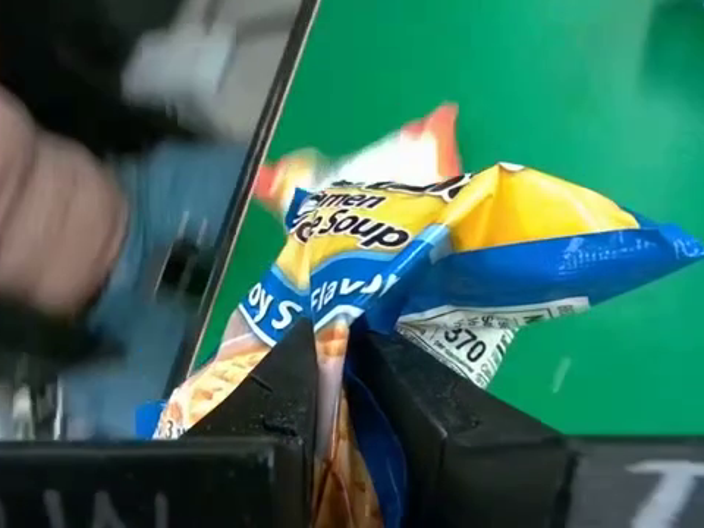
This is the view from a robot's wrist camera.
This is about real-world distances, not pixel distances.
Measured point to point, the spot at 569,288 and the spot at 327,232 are 53 mm apart.
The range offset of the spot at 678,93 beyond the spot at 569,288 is 155 mm.
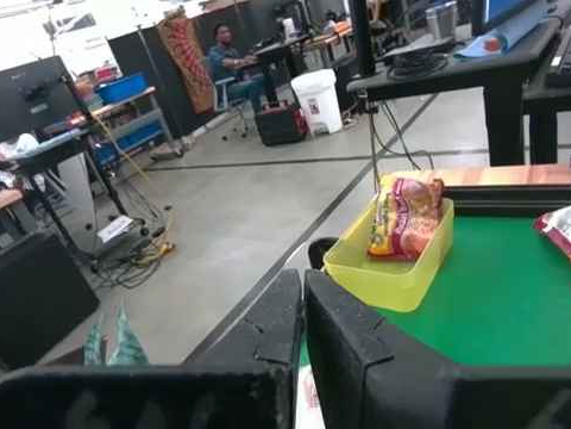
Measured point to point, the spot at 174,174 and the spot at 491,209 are 4324 mm apart.
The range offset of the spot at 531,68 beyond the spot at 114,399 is 817 mm.
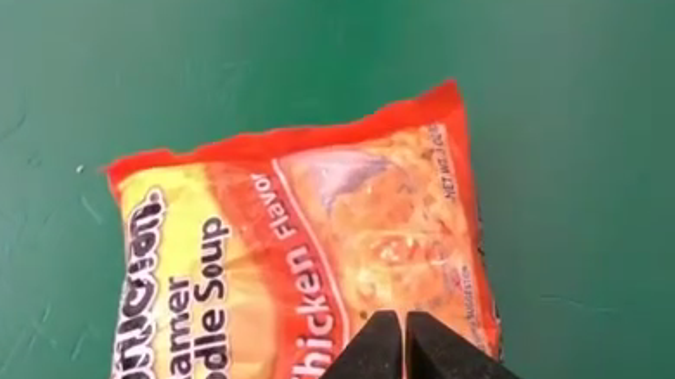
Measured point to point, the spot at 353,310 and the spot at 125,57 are 170 mm apart.
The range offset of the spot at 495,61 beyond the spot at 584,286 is 39 mm.
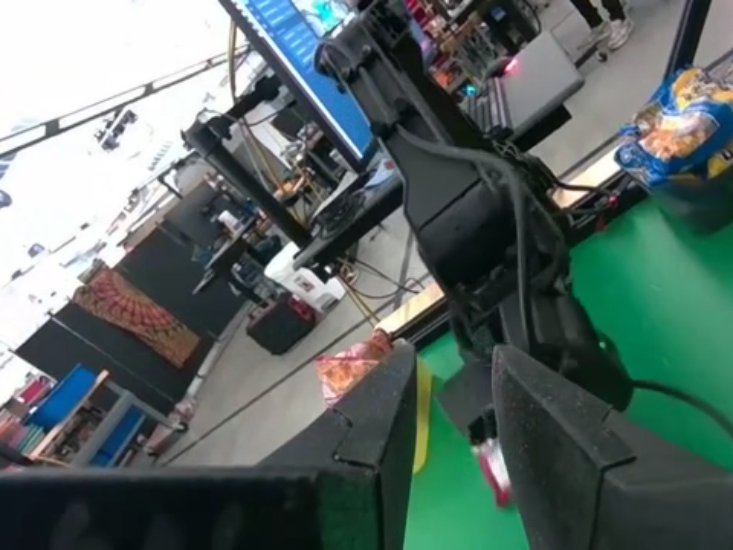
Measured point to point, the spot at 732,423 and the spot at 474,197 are 255 mm apart.
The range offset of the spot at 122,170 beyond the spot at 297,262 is 3734 mm.
